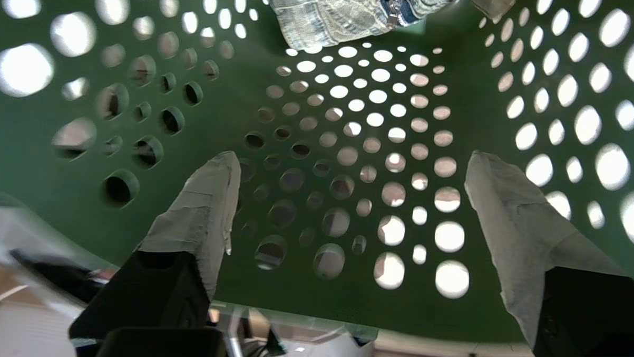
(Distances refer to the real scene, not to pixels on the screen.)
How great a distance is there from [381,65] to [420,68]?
0.136ft

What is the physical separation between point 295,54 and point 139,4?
16.8 centimetres

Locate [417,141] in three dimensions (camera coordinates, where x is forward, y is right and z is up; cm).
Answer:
(29.9, 8.9, 3.3)

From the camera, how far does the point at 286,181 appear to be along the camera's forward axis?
27.1 cm

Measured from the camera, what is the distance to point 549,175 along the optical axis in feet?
0.699

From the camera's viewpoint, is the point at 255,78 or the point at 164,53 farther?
the point at 255,78

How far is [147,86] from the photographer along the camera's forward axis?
23.3cm

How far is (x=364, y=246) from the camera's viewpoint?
241 mm

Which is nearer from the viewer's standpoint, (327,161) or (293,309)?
(293,309)

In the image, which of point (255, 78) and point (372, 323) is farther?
point (255, 78)

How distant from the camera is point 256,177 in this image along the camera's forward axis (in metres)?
0.269

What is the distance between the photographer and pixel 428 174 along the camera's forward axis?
275 mm

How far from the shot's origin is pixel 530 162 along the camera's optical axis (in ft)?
0.758

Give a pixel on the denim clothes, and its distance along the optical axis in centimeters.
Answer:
[346, 12], 29.4 centimeters

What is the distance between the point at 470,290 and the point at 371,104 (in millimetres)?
190

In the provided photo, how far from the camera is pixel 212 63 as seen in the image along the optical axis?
11.25 inches

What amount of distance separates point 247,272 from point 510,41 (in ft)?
0.932

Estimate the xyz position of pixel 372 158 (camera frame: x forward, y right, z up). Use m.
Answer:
(0.290, 0.047, 0.018)
